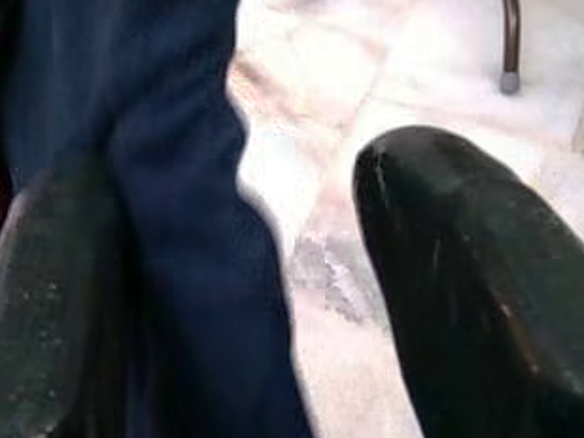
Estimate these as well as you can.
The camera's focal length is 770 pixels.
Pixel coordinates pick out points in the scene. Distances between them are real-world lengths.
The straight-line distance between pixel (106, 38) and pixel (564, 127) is 99 cm.
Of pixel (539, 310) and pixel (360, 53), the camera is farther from pixel (360, 53).
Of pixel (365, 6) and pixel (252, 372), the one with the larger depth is pixel (365, 6).
